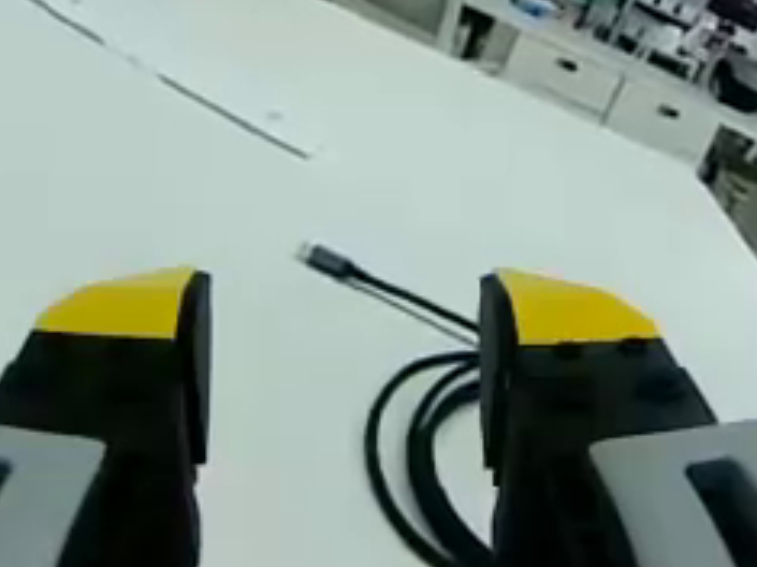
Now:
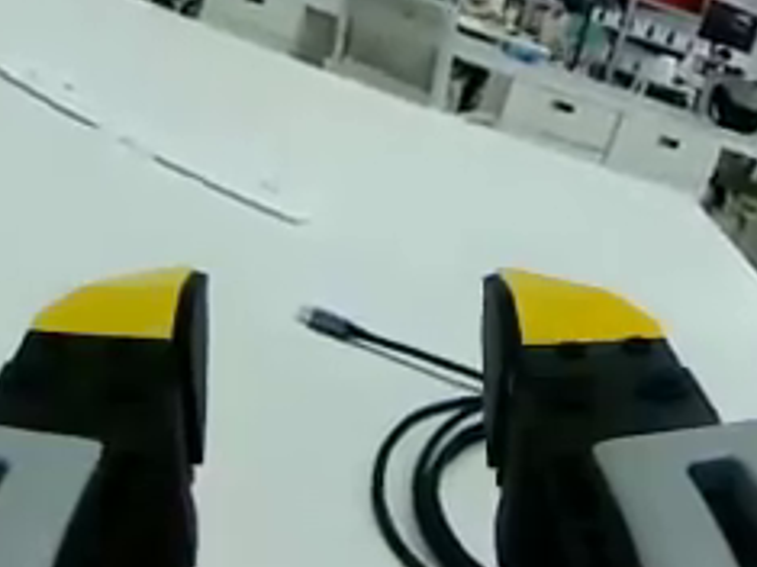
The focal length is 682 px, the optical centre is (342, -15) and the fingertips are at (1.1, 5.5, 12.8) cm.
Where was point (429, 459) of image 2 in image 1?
[424, 417]
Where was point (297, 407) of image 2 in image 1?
[295, 356]
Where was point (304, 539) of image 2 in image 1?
[301, 508]
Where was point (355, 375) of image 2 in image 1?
[352, 319]
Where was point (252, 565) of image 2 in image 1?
[254, 540]
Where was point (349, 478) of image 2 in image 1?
[343, 433]
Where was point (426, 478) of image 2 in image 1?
[421, 437]
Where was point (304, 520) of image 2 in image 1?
[301, 487]
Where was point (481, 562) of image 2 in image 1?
[474, 531]
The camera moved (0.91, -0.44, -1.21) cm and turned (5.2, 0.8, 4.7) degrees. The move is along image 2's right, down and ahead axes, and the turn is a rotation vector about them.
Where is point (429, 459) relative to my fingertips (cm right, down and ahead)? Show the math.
In image 1: (424, 417)
Lens distortion: too large to triangulate
Depth by eye: about 22.7 cm
Right of the camera: about 3.5 cm
Down from the camera: about 19.4 cm
From the fingertips = (right, down, depth) - fingertips = (3.5, 19.4, 22.7) - (1.1, 5.5, 12.8) = (2.4, 13.9, 9.9) cm
If I closed now, would that point be between the fingertips? no
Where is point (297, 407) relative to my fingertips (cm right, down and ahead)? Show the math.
In image 1: (295, 356)
Lens distortion: too large to triangulate
Depth by eye: about 24.8 cm
Right of the camera: about -1.9 cm
Down from the camera: about 17.9 cm
From the fingertips = (right, down, depth) - fingertips = (-1.9, 17.9, 24.8) - (1.1, 5.5, 12.8) = (-3.0, 12.4, 12.0) cm
If I closed now, would that point be between the fingertips? no
